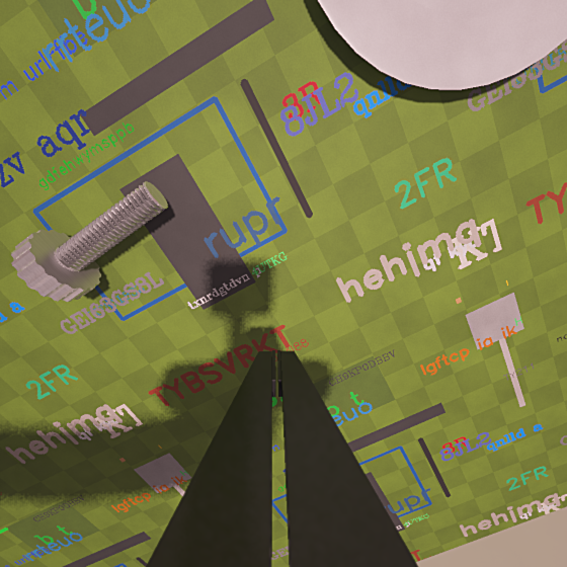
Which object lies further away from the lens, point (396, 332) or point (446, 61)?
Point (396, 332)
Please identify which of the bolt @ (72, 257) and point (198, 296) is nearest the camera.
The bolt @ (72, 257)
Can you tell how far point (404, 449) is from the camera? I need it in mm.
297 mm
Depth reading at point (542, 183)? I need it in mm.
216 mm
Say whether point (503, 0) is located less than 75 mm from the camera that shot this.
No
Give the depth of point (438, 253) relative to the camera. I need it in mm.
231 mm
